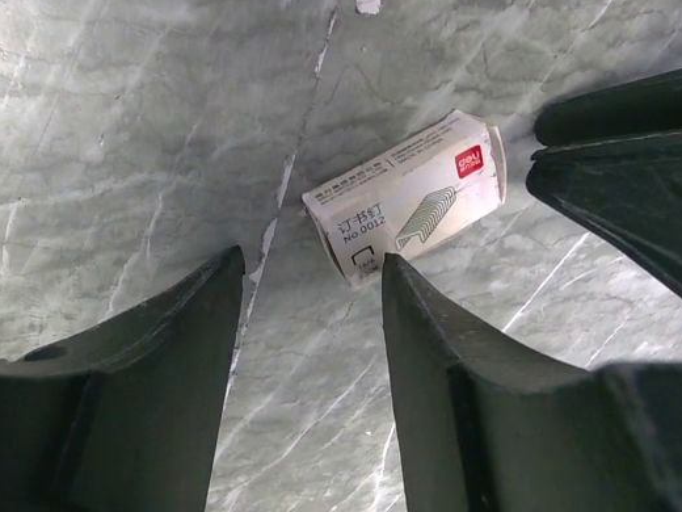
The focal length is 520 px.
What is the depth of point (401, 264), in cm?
12.9
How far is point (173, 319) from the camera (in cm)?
9.2
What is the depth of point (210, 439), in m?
0.114
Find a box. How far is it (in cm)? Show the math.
Position in the image: (433, 184)
Endpoints: (324, 245), (502, 146)
Apparent span = sqrt((502 - 324)^2 + (245 - 146)^2) = 204 px
Physical span: about 5.9 cm
Distance = focal length * physical span / apparent span = 520 * 5.9 / 204 = 15.0 cm
